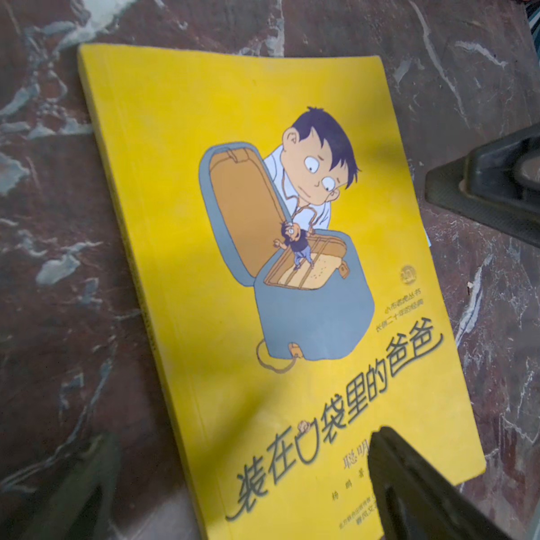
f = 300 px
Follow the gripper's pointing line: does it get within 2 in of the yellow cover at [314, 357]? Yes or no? yes
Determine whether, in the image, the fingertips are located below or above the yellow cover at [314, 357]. below
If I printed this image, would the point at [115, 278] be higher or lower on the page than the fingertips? higher
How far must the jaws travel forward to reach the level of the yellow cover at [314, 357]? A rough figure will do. 4 cm
